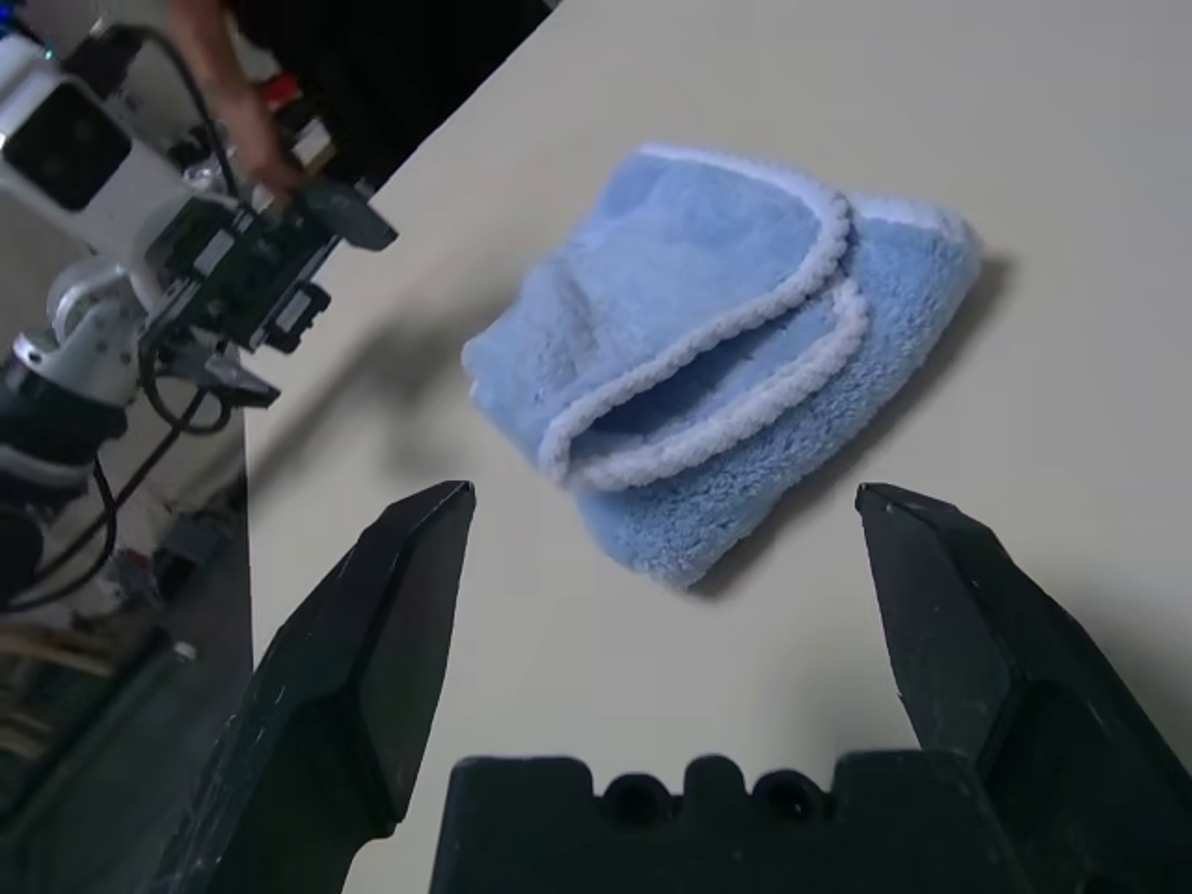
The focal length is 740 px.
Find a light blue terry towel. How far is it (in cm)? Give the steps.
Pixel: (734, 311)
Endpoints: (575, 493), (834, 190)
Apparent span = √((834 - 575)² + (493 - 190)²) = 399 px
Physical span ≈ 12.1 cm
Distance from the camera = focal length × physical span / apparent span = 740 × 12.1 / 399 = 22.4 cm
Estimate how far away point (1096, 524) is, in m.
0.164
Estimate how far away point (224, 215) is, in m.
0.324
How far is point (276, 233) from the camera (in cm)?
32.2
